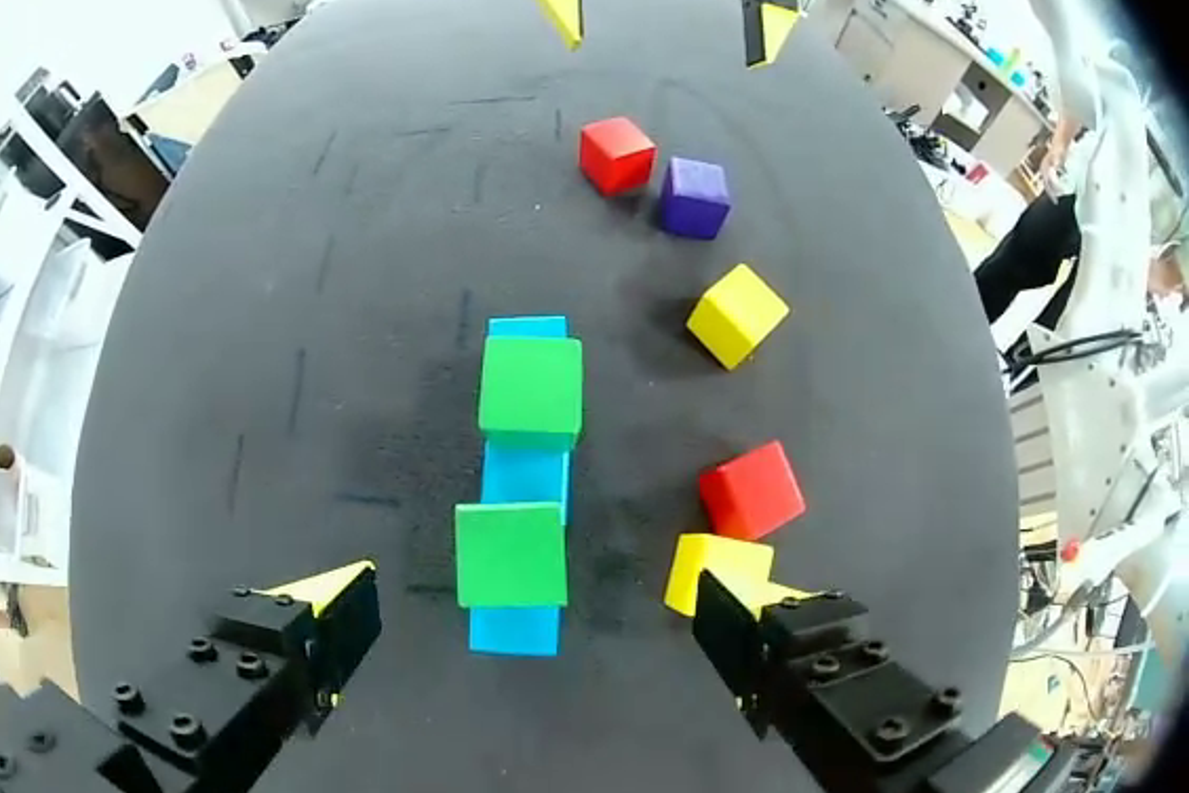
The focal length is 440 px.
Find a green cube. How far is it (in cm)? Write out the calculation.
Location: (511, 545)
Opposite edges: (456, 556), (563, 553)
Size in the image = √((563 - 456)² + (556 - 553)²) = 107 px
True size ≈ 3.0 cm
Depth = focal length · true size / size in the image = 440 · 3.0 / 107 = 12.3 cm
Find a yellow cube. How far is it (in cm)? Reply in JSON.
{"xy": [736, 313], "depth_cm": 16.9}
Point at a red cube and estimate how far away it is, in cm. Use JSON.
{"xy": [751, 494], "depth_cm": 14.9}
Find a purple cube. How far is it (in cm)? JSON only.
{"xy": [694, 207], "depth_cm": 19.5}
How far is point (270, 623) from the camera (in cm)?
6.2
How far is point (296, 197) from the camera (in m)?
0.239
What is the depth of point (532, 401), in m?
0.130
